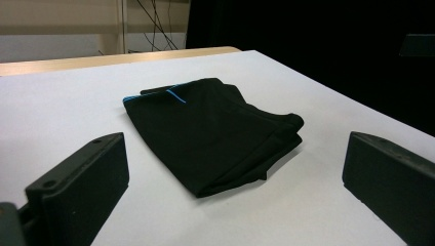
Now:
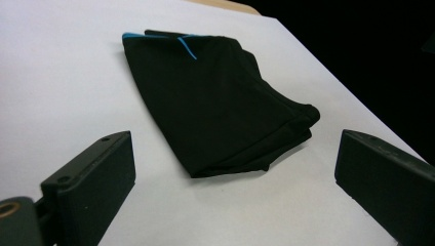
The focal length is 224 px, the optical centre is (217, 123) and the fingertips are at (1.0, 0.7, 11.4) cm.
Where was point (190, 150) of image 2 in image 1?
[191, 175]
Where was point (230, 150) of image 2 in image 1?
[225, 167]
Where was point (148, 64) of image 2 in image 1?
[146, 116]
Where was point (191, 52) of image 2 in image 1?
[180, 98]
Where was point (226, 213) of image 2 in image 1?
[234, 222]
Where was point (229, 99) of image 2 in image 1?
[219, 127]
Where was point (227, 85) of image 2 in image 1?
[215, 116]
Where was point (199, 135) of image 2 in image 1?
[197, 162]
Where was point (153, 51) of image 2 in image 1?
[148, 106]
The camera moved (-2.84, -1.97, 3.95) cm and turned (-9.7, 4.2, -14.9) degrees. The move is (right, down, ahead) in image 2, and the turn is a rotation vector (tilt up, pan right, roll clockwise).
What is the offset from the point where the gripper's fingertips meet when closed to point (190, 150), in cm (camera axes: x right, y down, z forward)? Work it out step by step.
Match in image 1: (191, 175)
Lens distortion: small
With the camera's turn undone = (191, 175) rotated by (9.7, -4.2, 14.9) degrees = (168, 127)
Disparity in y = 127 - 150 = -23 px
Pixels from centre = 127 - 123 = 4 px
Depth = (focal length · move down - pixels from centre · move ahead) / disparity = (224 · (-1.97) - 4 · 3.95) / (-23) = (-441.28 - 15.8) / (-23) = -457.08 / (-23) = 19.9 cm
Right of the camera = (x - centre x) · depth / focal length = (190 - 217) · 19.9 / 224 = -2.4 cm
Down from the camera = (y - centre y) · depth / focal length = (150 - 123) · 19.9 / 224 = 2.4 cm
From the fingertips = (right, down, depth) - fingertips = (-2.4, 2.4, 19.9) - (1.0, 0.7, 11.4) = (-3.4, 1.7, 8.5) cm
Would the fingertips close on that exact spot? no
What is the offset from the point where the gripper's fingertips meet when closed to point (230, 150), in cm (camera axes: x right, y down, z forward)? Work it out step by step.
Match in image 1: (225, 167)
Lens distortion: small
With the camera's turn undone = (225, 167) rotated by (9.7, -4.2, 14.9) degrees = (202, 127)
Disparity in x = 202 - 230 = -28 px
Pixels from centre = 202 - 217 = -15 px
Depth = (focal length · move right - pixels from centre · move ahead) / disparity = (224 · (-2.84) - (-15) · 3.95) / (-28) = (-636.16 - (-59.25)) / (-28) = -576.91 / (-28) = 20.6 cm
Right of the camera = (x - centre x) · depth / focal length = (230 - 217) · 20.6 / 224 = 1.2 cm
Down from the camera = (y - centre y) · depth / focal length = (150 - 123) · 20.6 / 224 = 2.5 cm
From the fingertips = (right, down, depth) - fingertips = (1.2, 2.5, 20.6) - (1.0, 0.7, 11.4) = (0.2, 1.8, 9.2) cm
Would the fingertips close on that exact spot? no
